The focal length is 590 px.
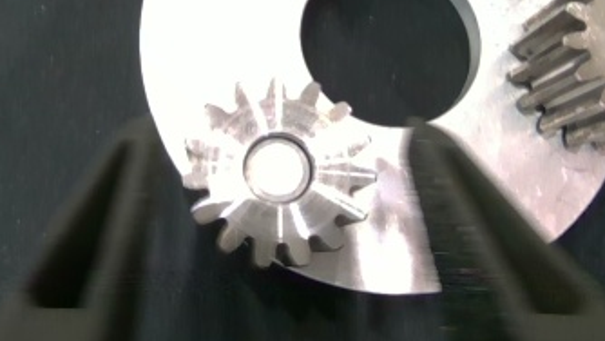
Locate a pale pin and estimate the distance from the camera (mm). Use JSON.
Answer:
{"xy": [278, 164], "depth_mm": 120}

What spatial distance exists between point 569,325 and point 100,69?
0.127 meters

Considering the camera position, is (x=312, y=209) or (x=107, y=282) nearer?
(x=107, y=282)

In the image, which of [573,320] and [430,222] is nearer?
[573,320]

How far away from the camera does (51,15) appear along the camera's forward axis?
0.156 m

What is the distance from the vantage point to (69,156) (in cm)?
15.1

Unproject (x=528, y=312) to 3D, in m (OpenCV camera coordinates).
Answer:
(0.030, 0.019, 0.084)

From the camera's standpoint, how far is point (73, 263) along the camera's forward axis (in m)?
0.080

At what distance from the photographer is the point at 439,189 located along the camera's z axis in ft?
0.379

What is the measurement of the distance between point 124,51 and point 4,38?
3.3 centimetres

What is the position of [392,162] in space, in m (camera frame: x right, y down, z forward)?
(0.023, -0.002, 0.159)

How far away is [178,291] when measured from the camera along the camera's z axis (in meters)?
0.152

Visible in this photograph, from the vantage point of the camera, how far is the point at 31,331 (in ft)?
0.231

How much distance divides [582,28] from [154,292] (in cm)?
12.3

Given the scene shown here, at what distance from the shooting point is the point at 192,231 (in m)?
0.155

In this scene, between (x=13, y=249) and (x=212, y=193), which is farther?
(x=13, y=249)

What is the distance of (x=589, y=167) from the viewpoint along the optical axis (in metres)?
0.167

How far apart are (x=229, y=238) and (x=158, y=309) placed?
0.044m
